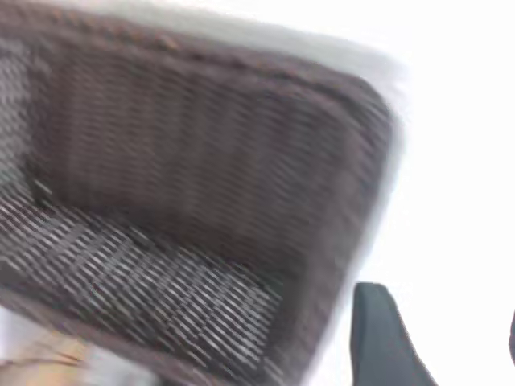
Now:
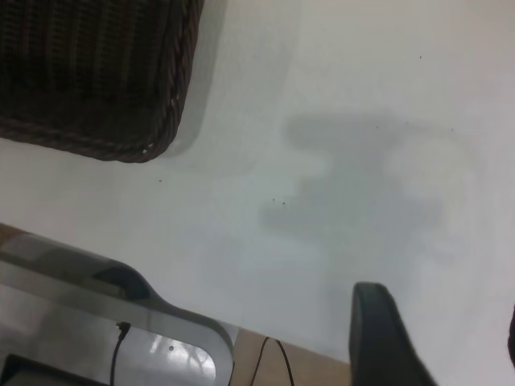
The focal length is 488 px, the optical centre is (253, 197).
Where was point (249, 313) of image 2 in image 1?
out of view
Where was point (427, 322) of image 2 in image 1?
out of view
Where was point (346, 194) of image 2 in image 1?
out of view
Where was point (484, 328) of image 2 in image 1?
out of view
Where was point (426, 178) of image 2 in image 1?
out of view
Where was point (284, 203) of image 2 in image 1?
out of view
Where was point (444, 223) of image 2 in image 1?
out of view
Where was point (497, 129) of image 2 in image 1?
out of view
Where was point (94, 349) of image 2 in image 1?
out of view
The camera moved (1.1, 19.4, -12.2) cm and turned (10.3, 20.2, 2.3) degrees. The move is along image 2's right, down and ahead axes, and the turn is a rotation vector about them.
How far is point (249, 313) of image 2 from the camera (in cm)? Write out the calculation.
Match in image 1: out of view, so can't triangulate
Depth ≈ 46.9 cm
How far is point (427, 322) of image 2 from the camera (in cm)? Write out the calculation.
Match in image 1: out of view, so can't triangulate
Depth ≈ 46.5 cm
